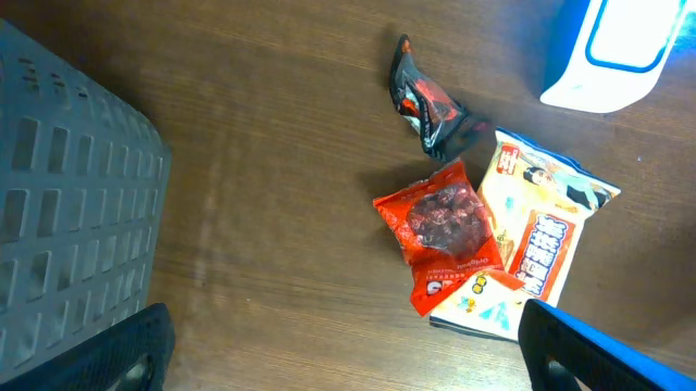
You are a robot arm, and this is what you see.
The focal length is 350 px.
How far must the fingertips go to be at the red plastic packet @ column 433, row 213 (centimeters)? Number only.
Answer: 27.5
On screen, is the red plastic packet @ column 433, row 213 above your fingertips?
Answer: yes
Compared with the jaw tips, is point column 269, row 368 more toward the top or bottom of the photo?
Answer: bottom
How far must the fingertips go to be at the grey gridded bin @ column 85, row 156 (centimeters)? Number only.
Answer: 21.8
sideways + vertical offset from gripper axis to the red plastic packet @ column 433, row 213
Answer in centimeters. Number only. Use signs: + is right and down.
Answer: [8.5, 10.0]
